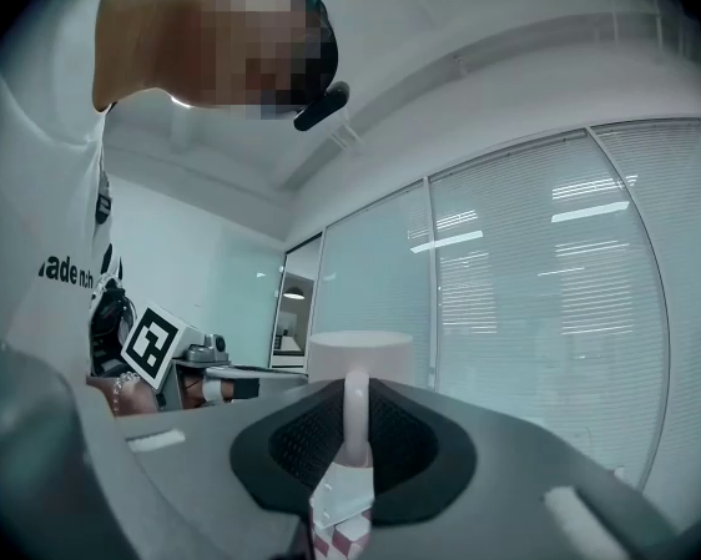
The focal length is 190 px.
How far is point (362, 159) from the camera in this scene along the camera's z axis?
1994mm

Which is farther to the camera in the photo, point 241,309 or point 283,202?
point 283,202

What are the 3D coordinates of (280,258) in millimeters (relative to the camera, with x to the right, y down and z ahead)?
(-1067, -326, 2784)

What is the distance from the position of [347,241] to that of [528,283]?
1.464m

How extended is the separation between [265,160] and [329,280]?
232.8 centimetres

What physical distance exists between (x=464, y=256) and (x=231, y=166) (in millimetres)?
3320

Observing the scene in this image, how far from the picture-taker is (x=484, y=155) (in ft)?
3.196

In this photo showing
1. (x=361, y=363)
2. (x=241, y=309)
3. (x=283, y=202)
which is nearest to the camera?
(x=361, y=363)

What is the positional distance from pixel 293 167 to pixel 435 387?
3.116 metres

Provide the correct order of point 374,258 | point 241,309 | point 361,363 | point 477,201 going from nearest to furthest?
1. point 361,363
2. point 477,201
3. point 374,258
4. point 241,309

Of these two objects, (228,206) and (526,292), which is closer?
(526,292)

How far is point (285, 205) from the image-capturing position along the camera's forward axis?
297.3 cm

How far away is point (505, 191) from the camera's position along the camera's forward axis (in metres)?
0.861

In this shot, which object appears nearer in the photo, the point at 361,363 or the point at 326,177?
the point at 361,363

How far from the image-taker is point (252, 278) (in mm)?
2481

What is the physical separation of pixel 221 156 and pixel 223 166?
0.199m

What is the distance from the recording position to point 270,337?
2.511 meters

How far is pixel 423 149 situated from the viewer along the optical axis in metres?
1.385

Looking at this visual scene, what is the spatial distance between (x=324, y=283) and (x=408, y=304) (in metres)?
0.951

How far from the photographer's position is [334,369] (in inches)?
4.51

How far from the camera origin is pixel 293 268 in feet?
8.572

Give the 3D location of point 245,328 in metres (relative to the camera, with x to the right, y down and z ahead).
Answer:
(-1.416, 0.633, 2.313)

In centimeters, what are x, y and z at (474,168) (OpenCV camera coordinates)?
(83.3, -77.8, 104.3)
